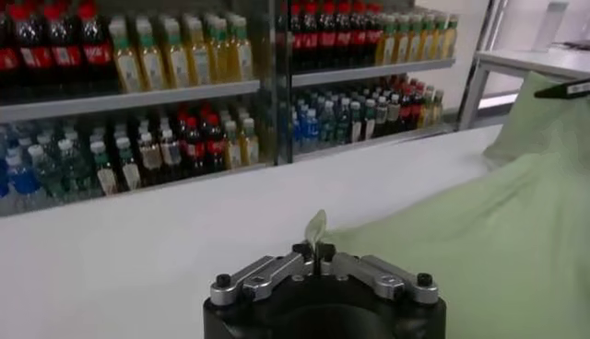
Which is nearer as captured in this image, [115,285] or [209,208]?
[115,285]

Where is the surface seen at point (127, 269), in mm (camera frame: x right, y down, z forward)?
(-150, 85, 270)

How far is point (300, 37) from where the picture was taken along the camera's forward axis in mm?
1078

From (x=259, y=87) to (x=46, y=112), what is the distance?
62.8 cm

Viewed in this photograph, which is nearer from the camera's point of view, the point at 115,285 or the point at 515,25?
the point at 115,285

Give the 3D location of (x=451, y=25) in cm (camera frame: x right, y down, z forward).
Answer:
(69.6, -66.5, 134.3)

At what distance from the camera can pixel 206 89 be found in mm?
991

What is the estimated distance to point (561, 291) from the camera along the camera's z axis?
25.3 centimetres

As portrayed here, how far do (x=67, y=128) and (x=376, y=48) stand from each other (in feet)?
3.881

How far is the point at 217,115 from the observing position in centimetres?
116.6

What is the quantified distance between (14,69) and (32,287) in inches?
32.86

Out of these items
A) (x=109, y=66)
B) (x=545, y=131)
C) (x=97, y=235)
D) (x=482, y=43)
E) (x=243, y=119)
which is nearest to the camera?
(x=97, y=235)

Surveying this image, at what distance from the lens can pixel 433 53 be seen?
4.467 ft

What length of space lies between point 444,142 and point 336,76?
2.509ft

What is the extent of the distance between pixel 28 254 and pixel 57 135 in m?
0.886

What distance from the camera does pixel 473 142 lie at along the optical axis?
19.77 inches

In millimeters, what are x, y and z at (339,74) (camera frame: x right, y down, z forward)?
(174, -392, 1185)

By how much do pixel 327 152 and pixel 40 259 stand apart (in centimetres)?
110.7

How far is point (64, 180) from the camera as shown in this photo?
957mm

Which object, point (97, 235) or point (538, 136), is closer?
point (97, 235)

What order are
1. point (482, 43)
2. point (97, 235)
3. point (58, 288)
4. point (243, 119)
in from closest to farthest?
point (58, 288)
point (97, 235)
point (243, 119)
point (482, 43)

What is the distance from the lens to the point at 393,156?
1.503ft

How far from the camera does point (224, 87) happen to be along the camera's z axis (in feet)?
3.332
